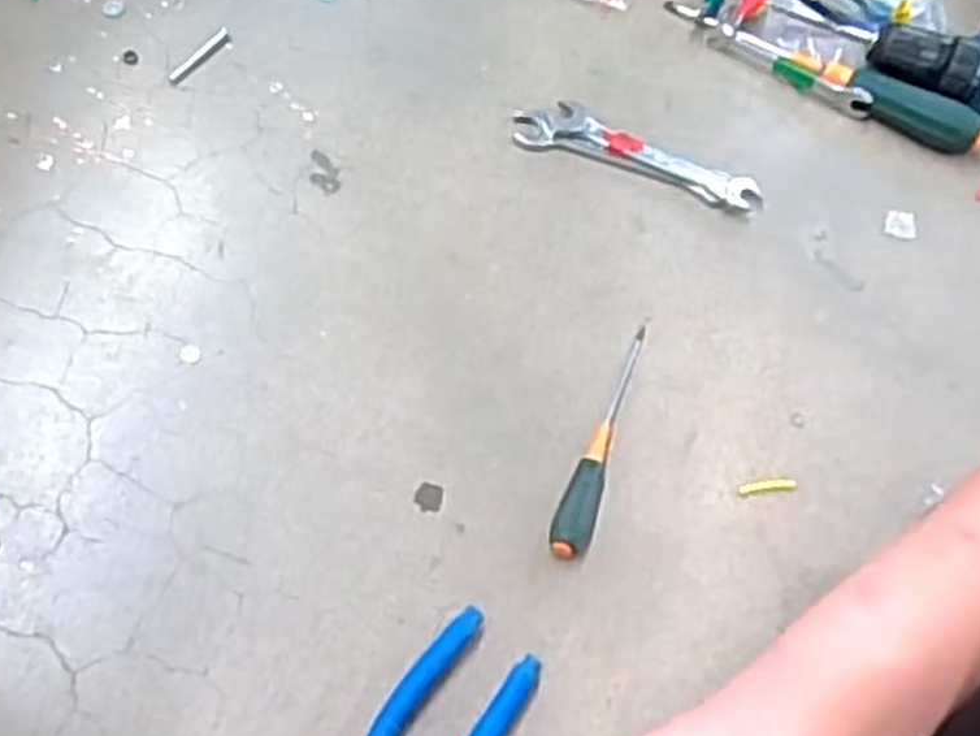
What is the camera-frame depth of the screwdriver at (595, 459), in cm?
55.8
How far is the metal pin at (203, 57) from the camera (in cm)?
69.9
